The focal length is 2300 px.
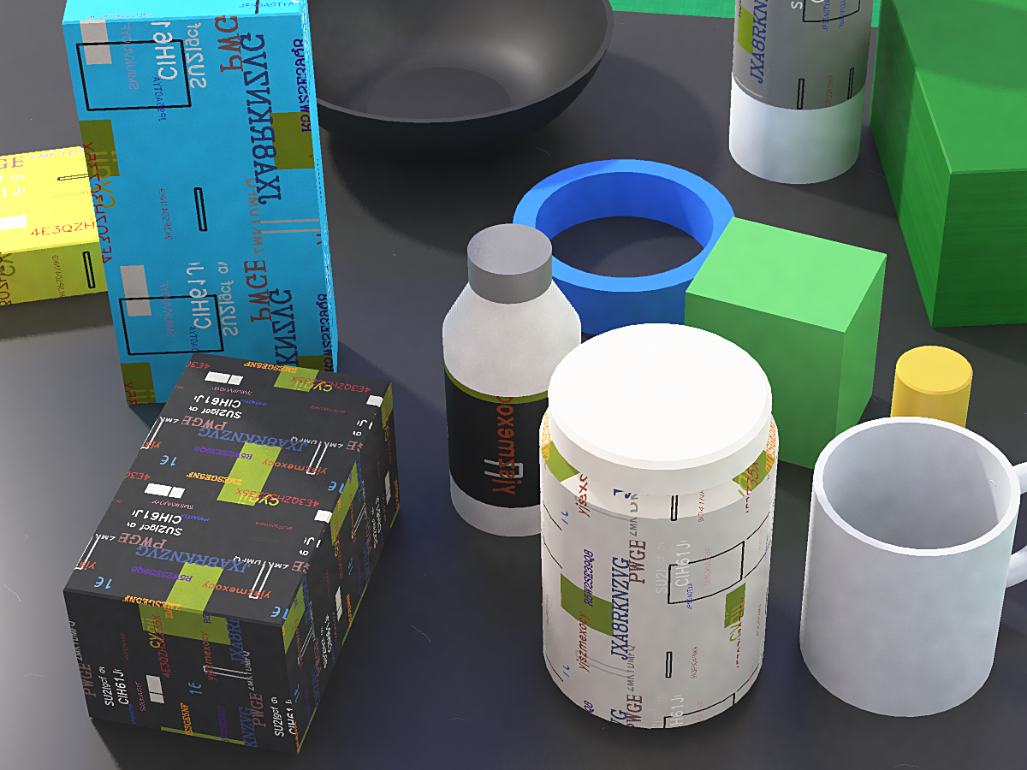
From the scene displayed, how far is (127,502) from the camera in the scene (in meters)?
0.795

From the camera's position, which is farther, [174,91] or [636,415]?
[174,91]

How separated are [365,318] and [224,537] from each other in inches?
8.32

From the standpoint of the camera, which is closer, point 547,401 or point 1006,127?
point 547,401

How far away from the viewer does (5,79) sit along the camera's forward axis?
3.677 ft

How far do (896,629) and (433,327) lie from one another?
0.276 m

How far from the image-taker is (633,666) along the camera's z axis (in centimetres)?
77.0

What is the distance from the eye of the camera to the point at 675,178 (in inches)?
39.56

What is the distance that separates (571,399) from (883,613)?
131mm

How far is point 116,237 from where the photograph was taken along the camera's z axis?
879 millimetres

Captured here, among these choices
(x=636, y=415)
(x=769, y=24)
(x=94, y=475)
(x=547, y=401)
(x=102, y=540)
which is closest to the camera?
(x=636, y=415)

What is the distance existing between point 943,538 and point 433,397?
0.221m

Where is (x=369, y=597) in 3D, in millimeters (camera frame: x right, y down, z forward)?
(-53, 78, 848)

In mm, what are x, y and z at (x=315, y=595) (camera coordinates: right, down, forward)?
(-67, 72, 783)

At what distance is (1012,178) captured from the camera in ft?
2.991

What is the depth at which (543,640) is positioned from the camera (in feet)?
2.657

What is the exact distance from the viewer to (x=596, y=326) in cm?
95.8

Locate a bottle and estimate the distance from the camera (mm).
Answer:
(503, 376), 820 mm
